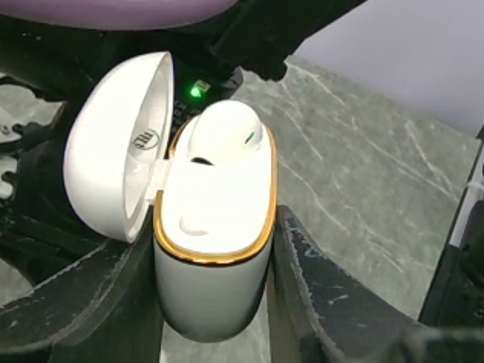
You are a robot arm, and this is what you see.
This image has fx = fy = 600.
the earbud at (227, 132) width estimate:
1.5 cm.
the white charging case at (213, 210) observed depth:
11.2 cm.
